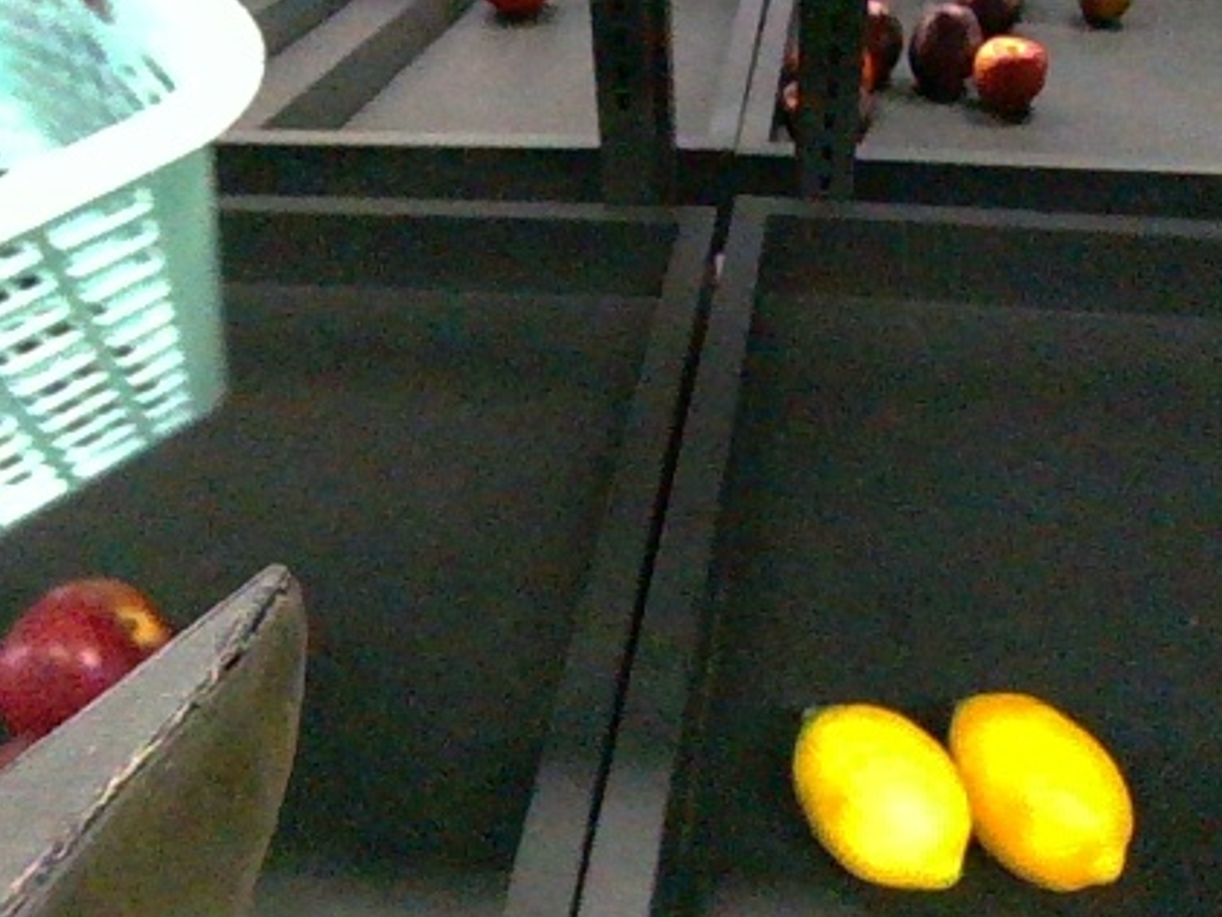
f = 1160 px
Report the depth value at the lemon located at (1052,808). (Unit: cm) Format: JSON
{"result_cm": 48.3}
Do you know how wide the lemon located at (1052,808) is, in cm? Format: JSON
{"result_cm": 6.4}
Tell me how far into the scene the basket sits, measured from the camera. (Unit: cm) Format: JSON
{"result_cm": 33.4}
